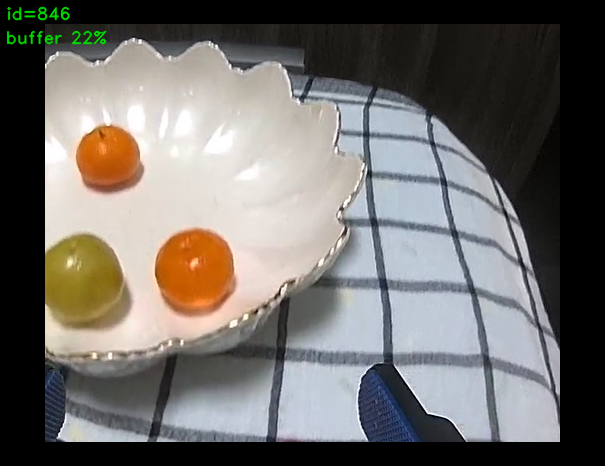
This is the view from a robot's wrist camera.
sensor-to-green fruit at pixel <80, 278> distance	22.2 centimetres
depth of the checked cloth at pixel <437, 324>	28.3 centimetres
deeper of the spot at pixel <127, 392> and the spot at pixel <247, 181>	the spot at pixel <247, 181>
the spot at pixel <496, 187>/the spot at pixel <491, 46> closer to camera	the spot at pixel <496, 187>
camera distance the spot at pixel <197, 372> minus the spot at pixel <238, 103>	-11.2 centimetres
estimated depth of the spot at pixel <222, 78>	35.8 centimetres
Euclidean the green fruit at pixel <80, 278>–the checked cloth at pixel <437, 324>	20.8 centimetres
